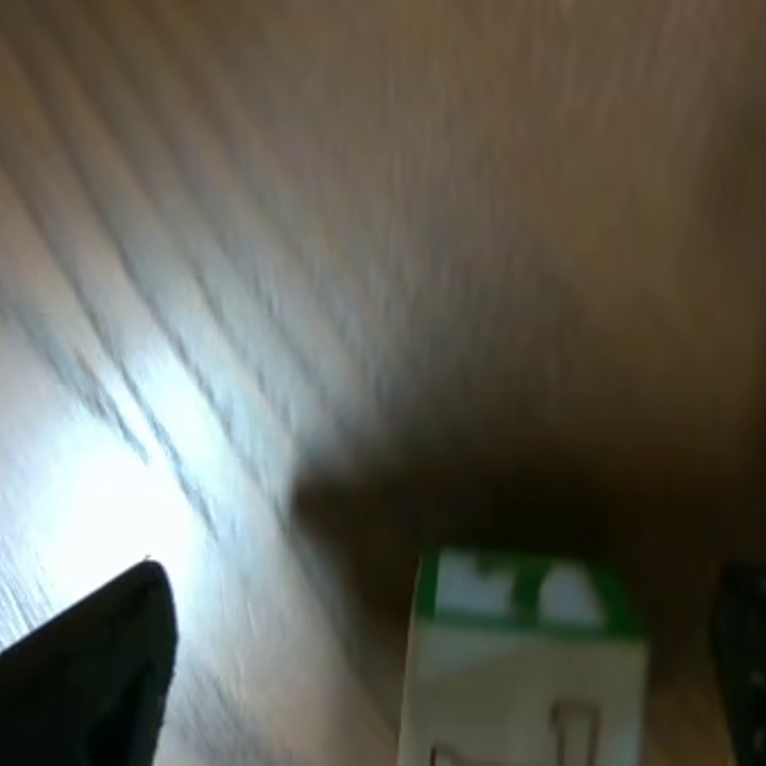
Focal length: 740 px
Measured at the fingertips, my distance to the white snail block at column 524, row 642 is 1.3 cm.
